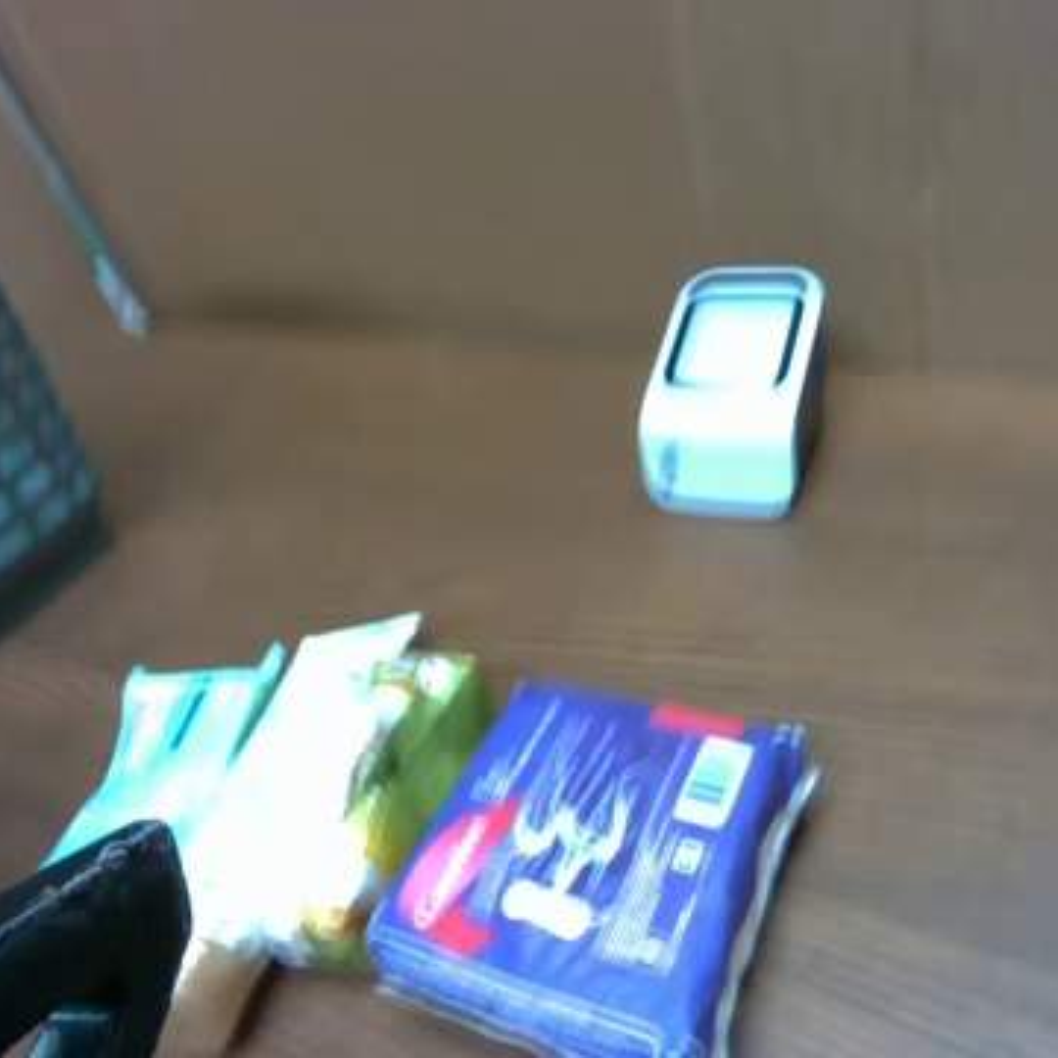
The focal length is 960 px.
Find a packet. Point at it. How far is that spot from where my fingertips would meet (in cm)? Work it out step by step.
Where the fingertips would meet: pixel (638, 874), depth ~ 9.5 cm
Packet: pixel (574, 906), depth ~ 31.4 cm
Ahead = object depth - fingertip depth = 31.4 - 9.5 = 21.9 cm
Right of the fingertips ~ -2.2 cm
Down from the fingertips ~ 9.1 cm
Distance = sqrt(ahead**2 + right**2 + down**2) = sqrt(21.9**2 + (-2.2)**2 + 9.1**2) = 23.8 cm
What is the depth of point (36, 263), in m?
0.982
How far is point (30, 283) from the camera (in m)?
0.985
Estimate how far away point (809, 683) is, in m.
0.440
